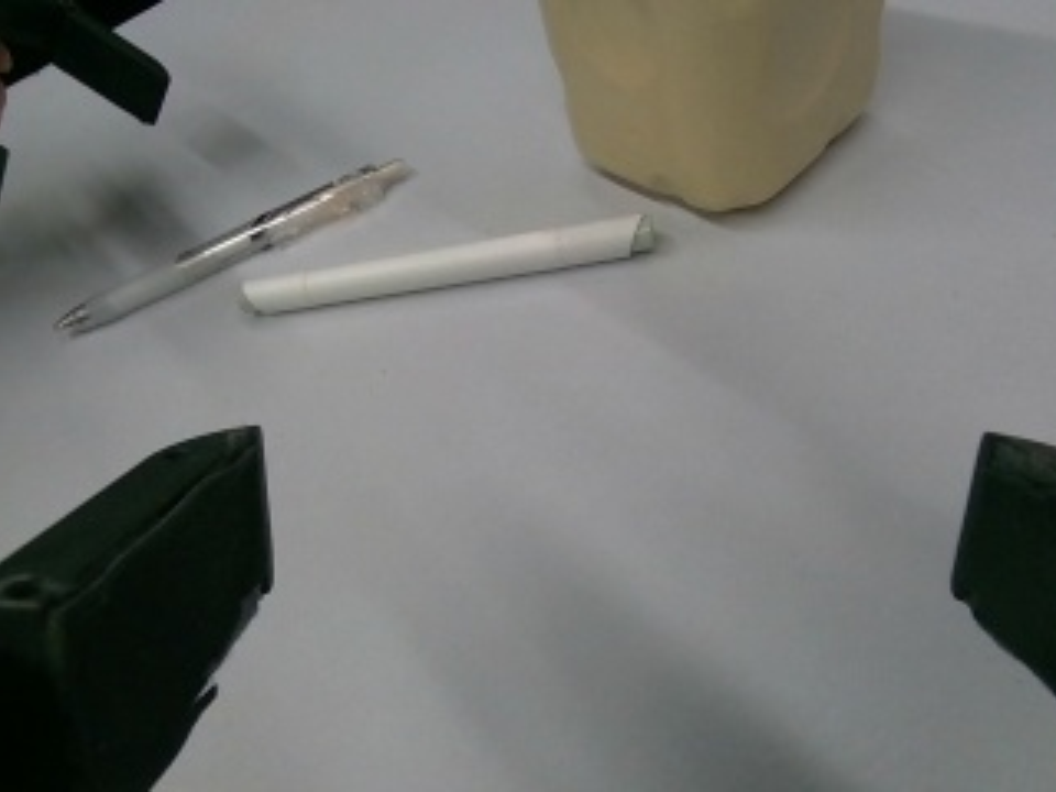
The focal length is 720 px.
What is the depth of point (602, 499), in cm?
17.9
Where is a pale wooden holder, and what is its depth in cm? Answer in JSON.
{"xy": [714, 84], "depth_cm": 18.4}
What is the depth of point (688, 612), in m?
0.157
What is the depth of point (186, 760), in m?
0.166
